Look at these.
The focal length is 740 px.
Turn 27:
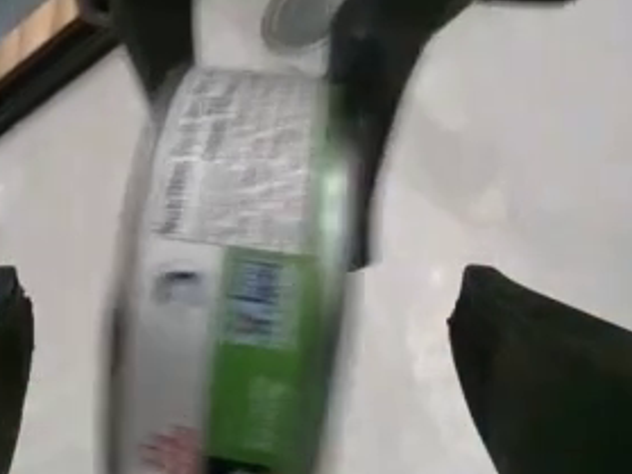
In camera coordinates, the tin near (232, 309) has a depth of 4 inches.
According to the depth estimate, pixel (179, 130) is 5 inches from the camera.
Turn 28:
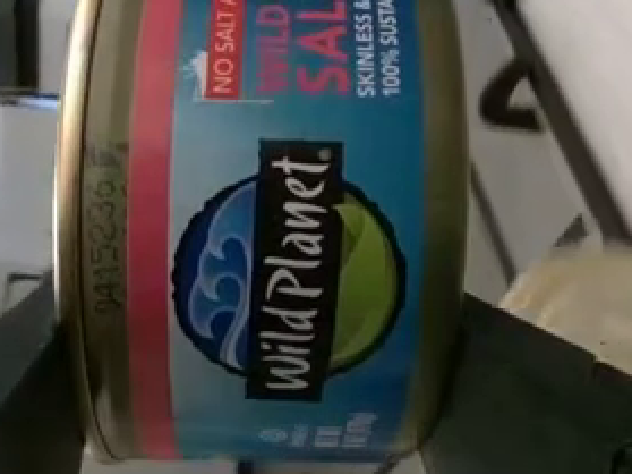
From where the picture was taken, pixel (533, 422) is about 3 inches away.
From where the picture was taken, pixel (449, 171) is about 3 inches away.
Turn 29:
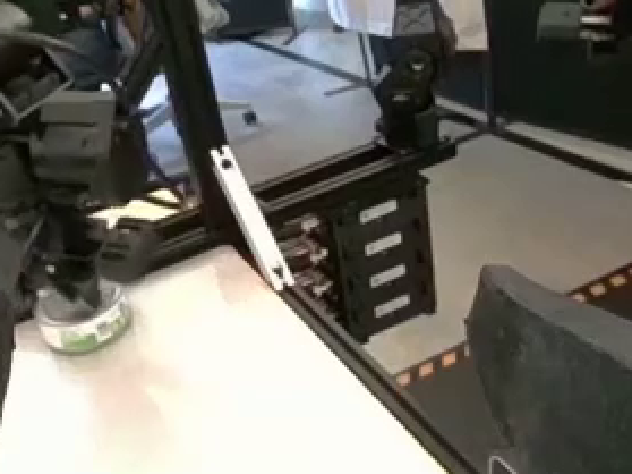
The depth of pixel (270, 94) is 144 inches.
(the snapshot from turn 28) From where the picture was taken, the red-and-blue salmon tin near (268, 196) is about 3 inches away.
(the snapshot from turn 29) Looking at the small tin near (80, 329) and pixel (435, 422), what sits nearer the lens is pixel (435, 422).
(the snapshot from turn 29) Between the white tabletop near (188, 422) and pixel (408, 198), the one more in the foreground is the white tabletop near (188, 422).
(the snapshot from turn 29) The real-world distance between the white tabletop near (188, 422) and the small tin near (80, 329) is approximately 6 inches.
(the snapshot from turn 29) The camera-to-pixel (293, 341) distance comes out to 25 inches.
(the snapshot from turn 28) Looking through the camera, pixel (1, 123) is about 185 inches away.
